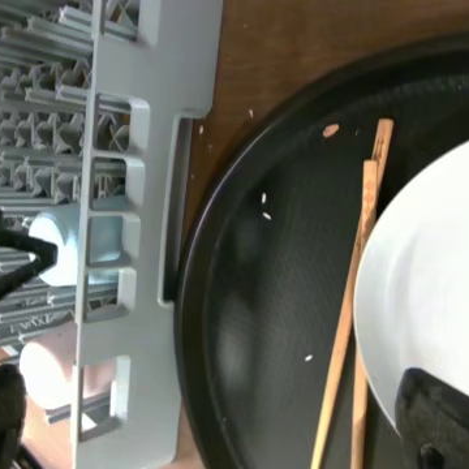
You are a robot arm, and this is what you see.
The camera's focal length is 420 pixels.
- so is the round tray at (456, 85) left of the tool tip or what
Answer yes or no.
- No.
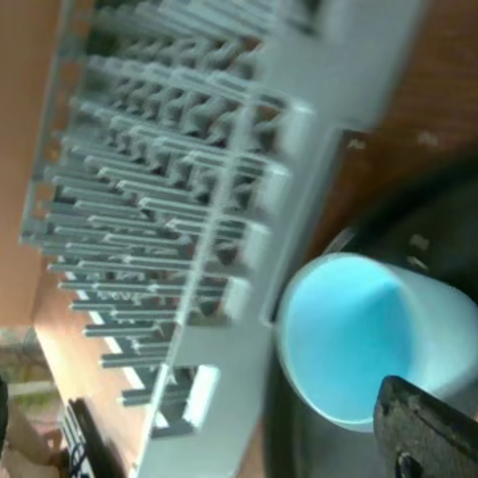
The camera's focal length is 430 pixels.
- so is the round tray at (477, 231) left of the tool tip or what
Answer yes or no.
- No.
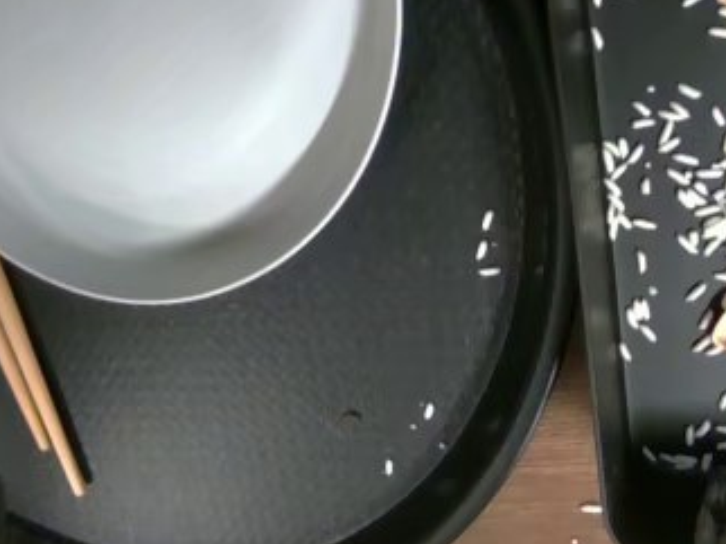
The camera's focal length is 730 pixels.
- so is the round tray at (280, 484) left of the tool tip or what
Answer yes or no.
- Yes.
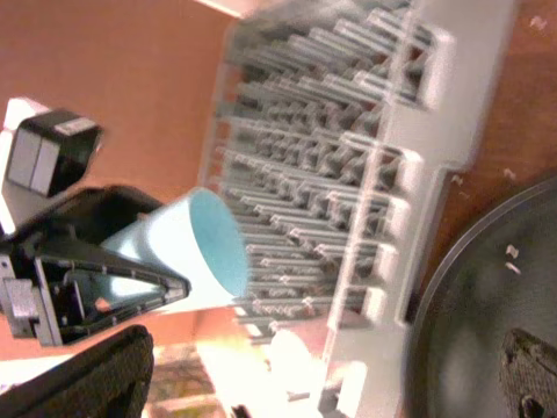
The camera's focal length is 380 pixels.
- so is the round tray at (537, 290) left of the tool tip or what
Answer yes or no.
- No.
